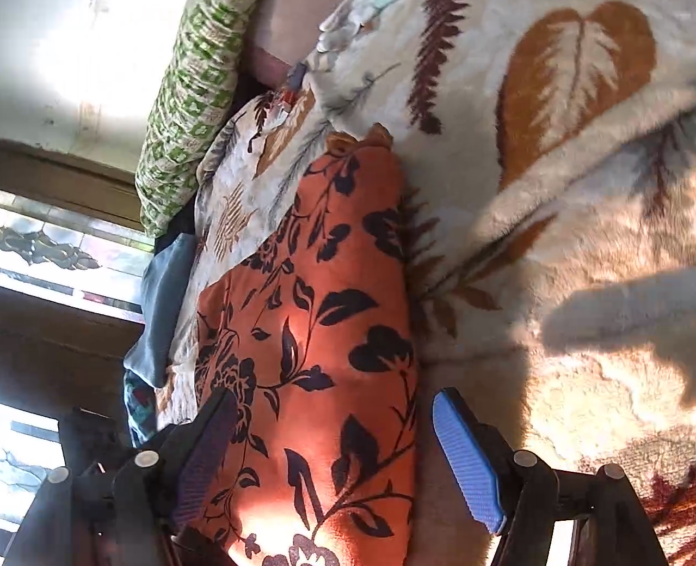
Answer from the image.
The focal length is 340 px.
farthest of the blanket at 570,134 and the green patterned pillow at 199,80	the green patterned pillow
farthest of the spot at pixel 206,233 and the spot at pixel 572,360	the spot at pixel 206,233
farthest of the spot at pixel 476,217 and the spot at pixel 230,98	the spot at pixel 230,98
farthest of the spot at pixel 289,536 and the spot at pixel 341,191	the spot at pixel 341,191
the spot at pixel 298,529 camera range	13 centimetres
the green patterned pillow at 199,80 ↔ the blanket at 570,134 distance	58 centimetres
